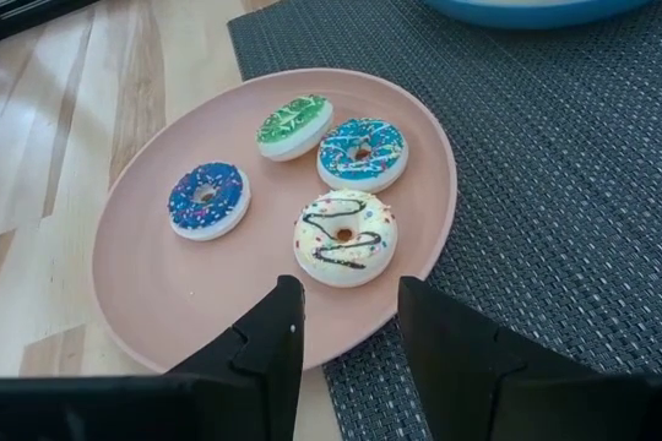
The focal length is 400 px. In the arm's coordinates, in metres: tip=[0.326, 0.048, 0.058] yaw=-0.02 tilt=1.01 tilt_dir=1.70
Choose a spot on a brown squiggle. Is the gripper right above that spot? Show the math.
Brown squiggle: at (342, 237)
Where the gripper would land: (380, 369)
Offset right in the picture ≈ -0.011 m
Offset up in the picture ≈ 0.057 m
Picture right, in the arm's axes = (cos(yaw), sin(yaw)) = (cos(-0.02), sin(-0.02)) = (1.000, -0.020)
Picture up, in the arm's axes = (-sin(yaw), cos(yaw)) = (0.020, 1.000)
Move = offset right · picture right + offset up · picture up = -0.011 · (1.000, -0.020) + 0.057 · (0.020, 1.000) = (-0.010, 0.057) m
New position = tip + move = (0.326, 0.048) + (-0.010, 0.057) = (0.316, 0.105) m
Distance to move = √((-0.010)² + 0.057²) = 0.058 m
Lined up (within 0.02 m)? 0.058 ≥ 0.02, so no
